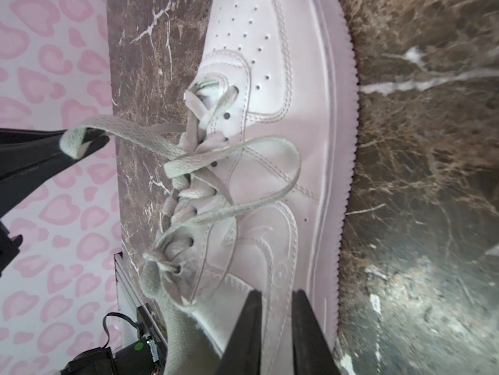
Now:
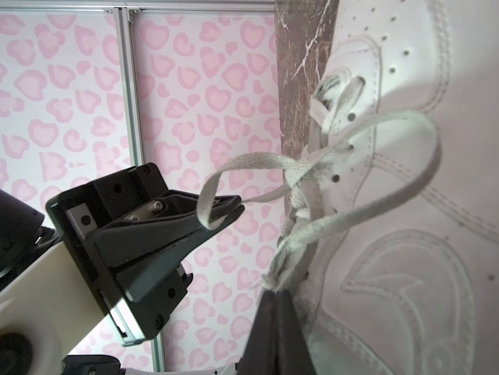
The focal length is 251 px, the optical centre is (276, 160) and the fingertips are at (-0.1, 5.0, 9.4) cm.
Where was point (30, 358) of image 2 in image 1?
out of view
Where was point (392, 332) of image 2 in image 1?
[255, 264]
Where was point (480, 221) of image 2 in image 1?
[303, 188]
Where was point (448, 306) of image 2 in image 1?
[286, 239]
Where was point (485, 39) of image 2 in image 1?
[308, 82]
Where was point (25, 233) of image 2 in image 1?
out of view
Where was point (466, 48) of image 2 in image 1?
[299, 84]
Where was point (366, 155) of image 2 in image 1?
[237, 147]
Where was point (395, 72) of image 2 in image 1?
[259, 89]
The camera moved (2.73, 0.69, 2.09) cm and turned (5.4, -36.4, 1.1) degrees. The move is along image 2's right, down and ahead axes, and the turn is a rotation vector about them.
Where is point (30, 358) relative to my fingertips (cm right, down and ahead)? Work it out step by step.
In image 1: out of view, so can't triangulate
Depth by eye: about 10.4 cm
Right of the camera: about -10.3 cm
Down from the camera: about 7.7 cm
From the fingertips = (right, down, depth) - fingertips = (-10.3, 7.7, 10.4) - (-0.1, 5.0, 9.4) = (-10.2, 2.7, 1.0) cm
Is that point where the fingertips would close? no
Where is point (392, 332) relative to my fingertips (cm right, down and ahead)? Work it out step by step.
In image 1: (255, 264)
Lens distortion: small
Without the rotation = (255, 264) rotated by (-5.4, 36.4, -1.1) degrees = (437, 314)
Parallax in x = 437 - 392 = 45 px
Pixels from centre = 437 - 276 = 161 px
Depth = (focal length * move right - pixels from centre * move ahead) / parallax = (251 * 2.73 - 161 * 2.09) / 45 = (685.23 - 336.49) / 45 = 348.74 / 45 = 7.7 cm
Right of the camera: about 3.6 cm
Down from the camera: about 5.0 cm
From the fingertips = (right, down, depth) - fingertips = (3.6, 5.0, 7.7) - (-0.1, 5.0, 9.4) = (3.7, 0.0, -1.7) cm
Is that point where the fingertips would close? maybe
